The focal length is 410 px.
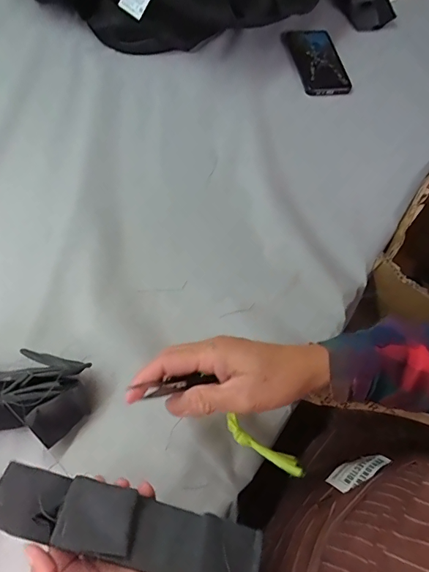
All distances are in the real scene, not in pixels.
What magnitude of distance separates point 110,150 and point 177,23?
0.237 meters

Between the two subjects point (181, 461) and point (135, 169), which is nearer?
point (181, 461)

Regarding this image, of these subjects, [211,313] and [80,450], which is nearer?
[80,450]

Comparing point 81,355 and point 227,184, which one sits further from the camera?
point 227,184

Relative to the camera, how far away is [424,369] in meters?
0.317

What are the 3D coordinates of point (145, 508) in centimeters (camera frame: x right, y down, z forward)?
(-5.3, 17.0, 31.1)

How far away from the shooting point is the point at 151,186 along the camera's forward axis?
1.767 ft

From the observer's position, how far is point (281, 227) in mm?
499

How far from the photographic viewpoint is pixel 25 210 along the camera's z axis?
51.5 cm

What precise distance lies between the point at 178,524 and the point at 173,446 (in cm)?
8.2

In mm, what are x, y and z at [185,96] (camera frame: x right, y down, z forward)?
(-44, -287, 620)

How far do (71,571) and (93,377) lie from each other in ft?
0.540

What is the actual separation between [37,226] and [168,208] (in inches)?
6.33

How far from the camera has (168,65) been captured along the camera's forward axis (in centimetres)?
65.9

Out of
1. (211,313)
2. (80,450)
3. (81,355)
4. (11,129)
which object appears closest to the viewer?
(80,450)

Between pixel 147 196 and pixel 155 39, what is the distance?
309 mm

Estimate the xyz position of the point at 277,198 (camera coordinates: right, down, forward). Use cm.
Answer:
(8.0, -11.2, 52.5)

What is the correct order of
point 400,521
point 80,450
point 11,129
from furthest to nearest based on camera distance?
point 11,129 → point 80,450 → point 400,521

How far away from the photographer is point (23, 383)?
1.192ft

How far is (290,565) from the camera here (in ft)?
1.154

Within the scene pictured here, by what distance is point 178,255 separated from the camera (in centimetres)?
49.6

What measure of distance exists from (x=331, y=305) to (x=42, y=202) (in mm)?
381

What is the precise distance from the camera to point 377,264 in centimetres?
49.0
